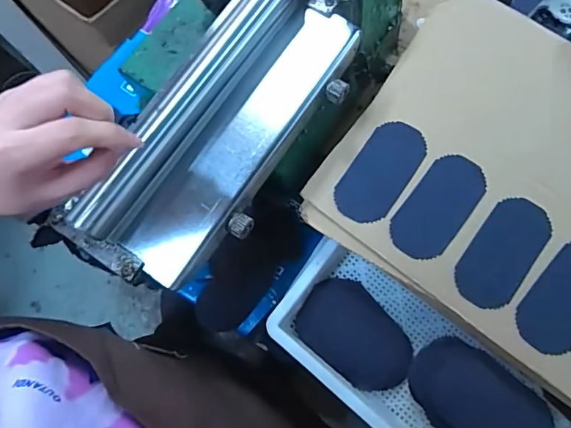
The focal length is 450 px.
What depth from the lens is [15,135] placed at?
288 millimetres

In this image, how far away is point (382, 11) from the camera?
56.0cm

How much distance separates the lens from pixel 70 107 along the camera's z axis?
11.49 inches

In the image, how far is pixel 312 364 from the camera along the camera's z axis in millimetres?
511

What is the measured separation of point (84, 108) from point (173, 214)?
168 mm

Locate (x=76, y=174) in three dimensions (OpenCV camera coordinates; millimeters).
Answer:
(-143, -27, 321)

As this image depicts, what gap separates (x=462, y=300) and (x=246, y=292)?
0.302m

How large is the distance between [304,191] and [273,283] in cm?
17.2

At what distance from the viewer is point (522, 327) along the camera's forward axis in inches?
17.61

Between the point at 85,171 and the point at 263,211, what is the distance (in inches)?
15.10

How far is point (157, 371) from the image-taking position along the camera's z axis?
1.099ft

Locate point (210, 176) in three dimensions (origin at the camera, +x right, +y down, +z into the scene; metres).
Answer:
(-0.073, -0.036, 0.447)

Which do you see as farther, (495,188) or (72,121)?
(495,188)

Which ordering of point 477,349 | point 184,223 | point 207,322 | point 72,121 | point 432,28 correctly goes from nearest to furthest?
point 72,121 < point 184,223 < point 477,349 < point 432,28 < point 207,322

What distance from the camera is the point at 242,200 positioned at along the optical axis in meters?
0.455

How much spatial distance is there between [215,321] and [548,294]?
1.364 feet

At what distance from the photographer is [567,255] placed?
46.2 centimetres

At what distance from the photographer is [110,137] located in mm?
300

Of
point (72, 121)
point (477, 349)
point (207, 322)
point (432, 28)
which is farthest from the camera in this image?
point (207, 322)

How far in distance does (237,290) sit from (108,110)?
38.5 centimetres

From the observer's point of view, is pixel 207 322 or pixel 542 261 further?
pixel 207 322

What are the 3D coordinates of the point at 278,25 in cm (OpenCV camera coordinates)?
(-0.6, -19.5, 46.6)

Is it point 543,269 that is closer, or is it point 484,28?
point 543,269
